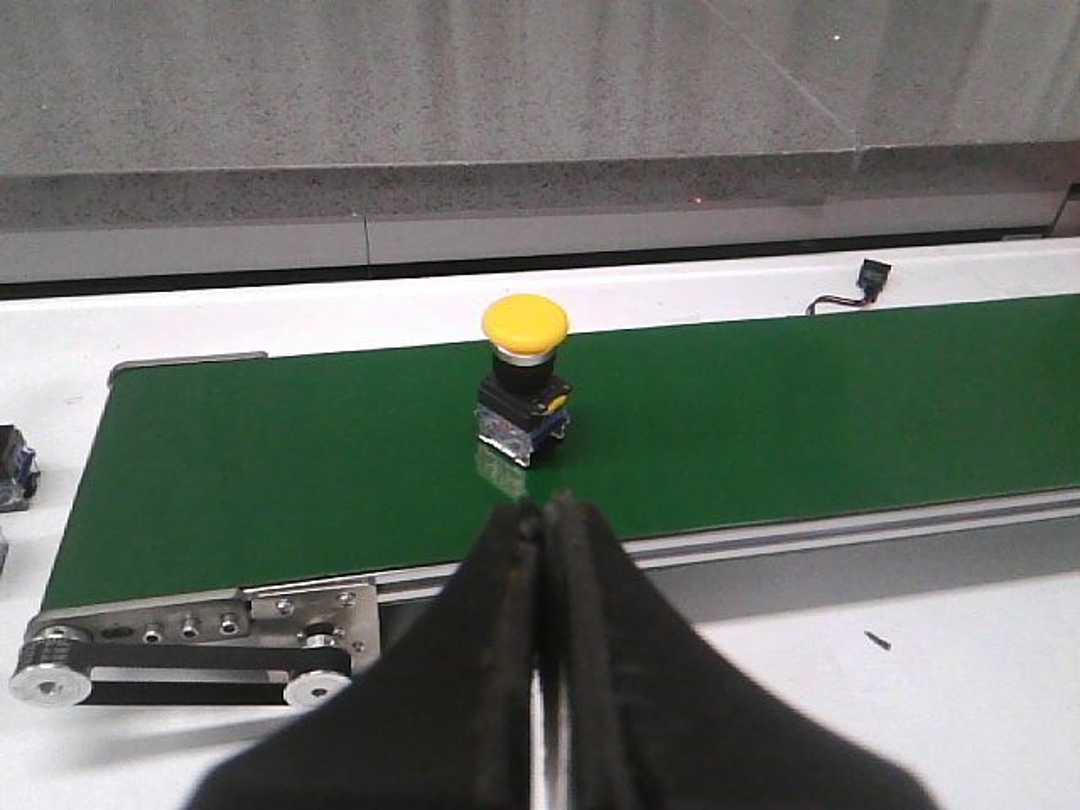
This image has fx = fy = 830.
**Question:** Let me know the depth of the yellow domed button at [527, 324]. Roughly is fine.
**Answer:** 346 mm.

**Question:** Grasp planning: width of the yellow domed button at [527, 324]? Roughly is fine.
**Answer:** 35 mm.

